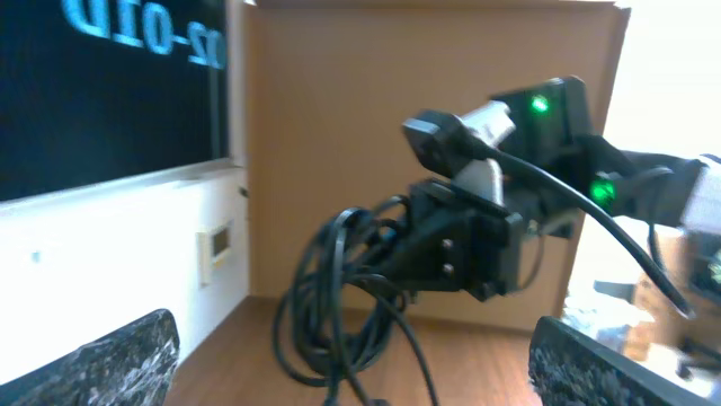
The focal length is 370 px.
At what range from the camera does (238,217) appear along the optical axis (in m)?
0.961

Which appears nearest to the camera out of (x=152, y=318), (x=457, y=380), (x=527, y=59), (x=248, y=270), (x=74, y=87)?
(x=152, y=318)

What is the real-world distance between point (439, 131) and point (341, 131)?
0.704 m

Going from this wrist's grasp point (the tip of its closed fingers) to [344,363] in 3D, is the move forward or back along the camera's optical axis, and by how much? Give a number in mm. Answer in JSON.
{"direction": "forward", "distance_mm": 145}

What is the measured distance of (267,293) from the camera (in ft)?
3.486

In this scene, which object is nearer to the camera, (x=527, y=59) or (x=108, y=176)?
(x=108, y=176)

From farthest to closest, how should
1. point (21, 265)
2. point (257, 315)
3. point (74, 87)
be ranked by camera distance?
point (257, 315), point (74, 87), point (21, 265)

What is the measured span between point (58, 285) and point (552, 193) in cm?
58.7

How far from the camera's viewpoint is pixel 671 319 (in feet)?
7.703

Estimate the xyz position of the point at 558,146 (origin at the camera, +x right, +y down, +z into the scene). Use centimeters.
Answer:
(16.4, -4.8, 30.3)

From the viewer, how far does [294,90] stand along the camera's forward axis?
0.927m

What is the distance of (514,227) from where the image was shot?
0.246 metres

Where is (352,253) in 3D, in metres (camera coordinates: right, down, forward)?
(-0.006, 0.032, 0.235)

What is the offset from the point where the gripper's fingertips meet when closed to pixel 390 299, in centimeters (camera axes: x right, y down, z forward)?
(2.3, 3.7, 17.7)

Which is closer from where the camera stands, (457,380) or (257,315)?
(457,380)

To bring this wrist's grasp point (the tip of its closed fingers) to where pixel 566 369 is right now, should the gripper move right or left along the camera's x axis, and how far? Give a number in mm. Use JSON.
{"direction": "right", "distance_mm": 47}

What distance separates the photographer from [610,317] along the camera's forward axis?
2069mm

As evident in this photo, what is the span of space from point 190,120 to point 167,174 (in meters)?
0.145

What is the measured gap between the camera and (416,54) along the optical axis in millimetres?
855

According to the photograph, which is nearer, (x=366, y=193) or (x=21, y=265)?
(x=21, y=265)

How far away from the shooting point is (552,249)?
0.897 meters

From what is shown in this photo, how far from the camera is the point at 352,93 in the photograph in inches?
35.50

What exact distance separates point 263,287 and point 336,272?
35.64 inches

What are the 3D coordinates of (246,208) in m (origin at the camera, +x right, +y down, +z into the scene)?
(-0.314, 0.012, 1.000)

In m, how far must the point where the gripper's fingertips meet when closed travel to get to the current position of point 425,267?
0.184

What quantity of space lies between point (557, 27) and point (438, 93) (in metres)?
0.284

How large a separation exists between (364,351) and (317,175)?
73.3 cm
